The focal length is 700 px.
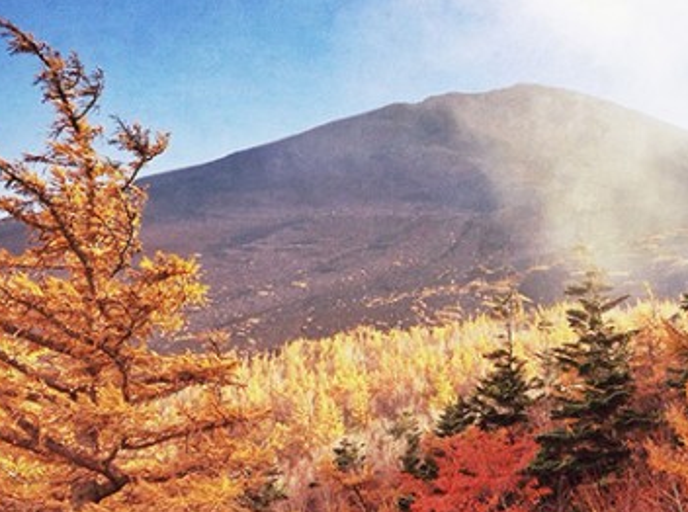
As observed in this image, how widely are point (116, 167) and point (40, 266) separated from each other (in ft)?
7.51

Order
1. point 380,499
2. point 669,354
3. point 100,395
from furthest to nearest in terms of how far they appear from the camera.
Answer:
point 380,499, point 669,354, point 100,395

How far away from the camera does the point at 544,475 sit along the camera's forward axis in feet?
85.8

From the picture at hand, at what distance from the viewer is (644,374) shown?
34.7 meters

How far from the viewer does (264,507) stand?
33656 mm

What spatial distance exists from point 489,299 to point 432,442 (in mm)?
8410

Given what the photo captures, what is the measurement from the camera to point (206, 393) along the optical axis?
10.5 m

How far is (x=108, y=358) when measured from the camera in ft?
33.5

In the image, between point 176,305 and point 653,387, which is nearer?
point 176,305

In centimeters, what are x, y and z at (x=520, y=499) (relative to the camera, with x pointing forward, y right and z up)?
(2563, 644, -863)

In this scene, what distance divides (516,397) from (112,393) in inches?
829

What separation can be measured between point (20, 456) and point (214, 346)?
3.10 meters

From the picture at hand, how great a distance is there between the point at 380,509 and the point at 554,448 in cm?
1095

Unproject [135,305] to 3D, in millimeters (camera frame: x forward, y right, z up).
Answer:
(9763, -2682, -613)

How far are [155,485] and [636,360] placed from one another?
1246 inches

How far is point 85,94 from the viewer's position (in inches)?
377

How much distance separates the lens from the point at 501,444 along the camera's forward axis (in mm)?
25066

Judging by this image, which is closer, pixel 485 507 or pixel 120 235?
pixel 120 235

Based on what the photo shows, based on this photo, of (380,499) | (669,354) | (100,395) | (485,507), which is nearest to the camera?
(100,395)

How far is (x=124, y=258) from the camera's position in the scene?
33.2 feet

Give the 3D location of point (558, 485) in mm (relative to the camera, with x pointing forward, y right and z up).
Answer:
(26326, 8033, -8437)

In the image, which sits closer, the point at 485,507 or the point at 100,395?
the point at 100,395

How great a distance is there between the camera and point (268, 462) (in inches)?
430
